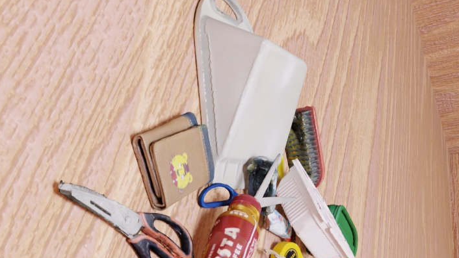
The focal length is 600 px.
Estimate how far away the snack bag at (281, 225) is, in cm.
93.6
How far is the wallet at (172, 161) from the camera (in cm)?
68.2
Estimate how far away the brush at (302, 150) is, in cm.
105.1
